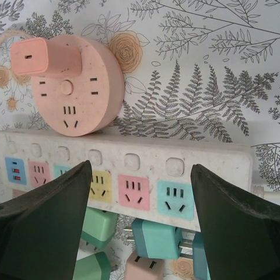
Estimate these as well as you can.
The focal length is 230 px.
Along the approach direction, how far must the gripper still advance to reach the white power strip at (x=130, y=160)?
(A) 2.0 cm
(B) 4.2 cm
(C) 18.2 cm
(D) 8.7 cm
(B) 4.2 cm
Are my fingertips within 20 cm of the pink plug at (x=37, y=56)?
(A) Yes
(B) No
(A) Yes
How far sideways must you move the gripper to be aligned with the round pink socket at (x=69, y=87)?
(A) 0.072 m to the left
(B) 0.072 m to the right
(A) 0.072 m to the left
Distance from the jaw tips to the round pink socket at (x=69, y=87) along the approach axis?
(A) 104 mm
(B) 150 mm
(A) 104 mm
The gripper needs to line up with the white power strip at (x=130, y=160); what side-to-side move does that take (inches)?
0.4 in to the left
